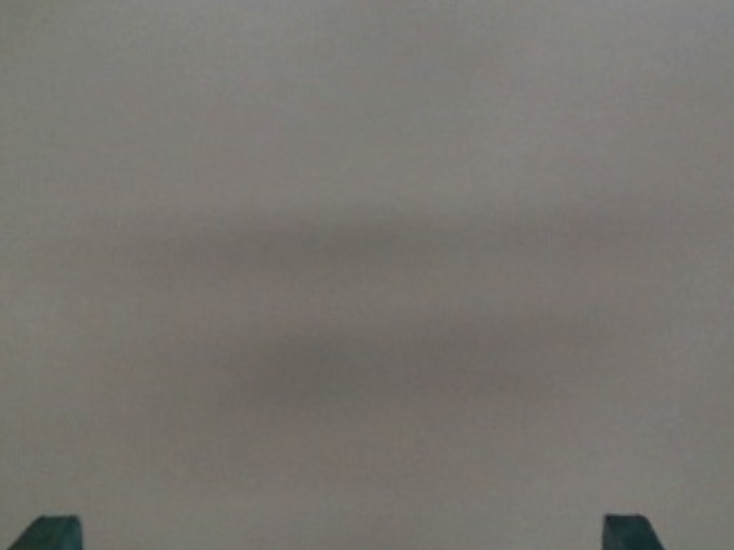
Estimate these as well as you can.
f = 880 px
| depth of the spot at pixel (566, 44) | 53.5 cm |
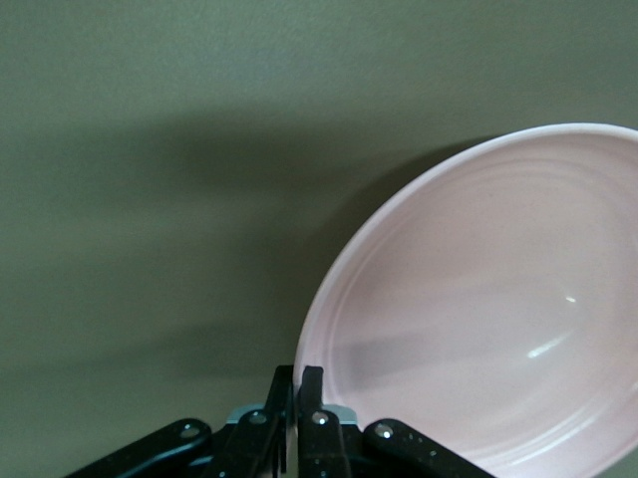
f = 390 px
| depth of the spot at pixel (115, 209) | 14.5 cm |
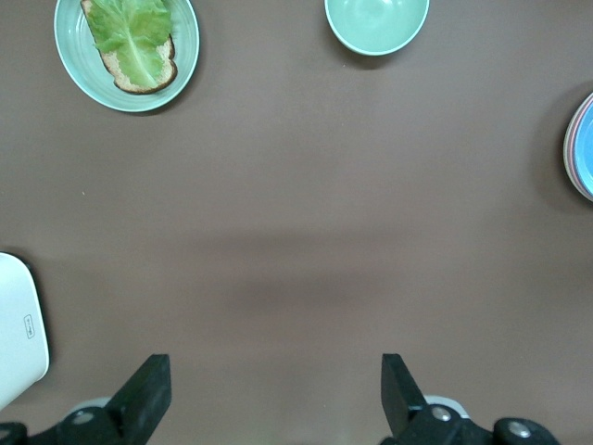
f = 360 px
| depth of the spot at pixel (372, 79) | 52.5 cm |
